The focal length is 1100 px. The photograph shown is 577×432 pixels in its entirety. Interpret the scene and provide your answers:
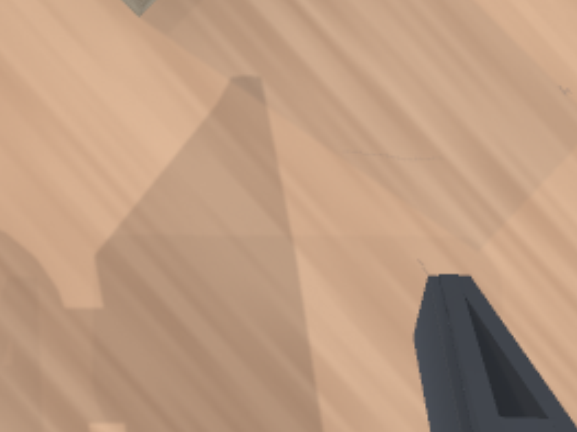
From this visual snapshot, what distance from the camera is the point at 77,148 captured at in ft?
0.720

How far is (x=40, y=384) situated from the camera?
0.722 ft

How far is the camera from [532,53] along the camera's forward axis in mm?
236

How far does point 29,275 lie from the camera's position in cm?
21.9

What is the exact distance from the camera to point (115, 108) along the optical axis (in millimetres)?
220
